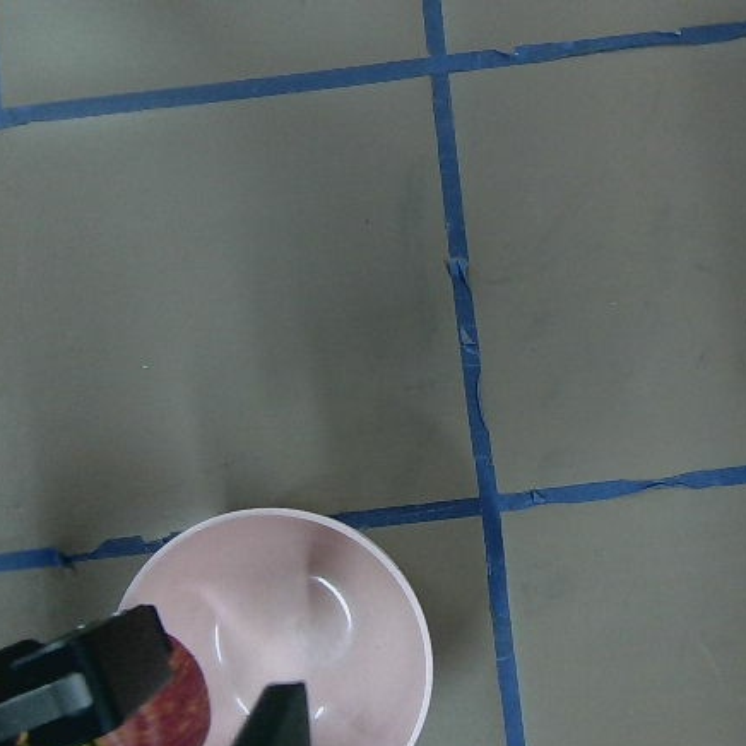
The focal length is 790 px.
1. Left or right: where is the bowl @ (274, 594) relative to the jaws? Reply in plain English.
Measured against the claw, the bowl lies left.
2. How far ahead of the fingertips is the bowl, measured along the gripper's pointing direction? Reply in plain English.
The gripper's remaining advance to be level with the bowl is 10.5 in.
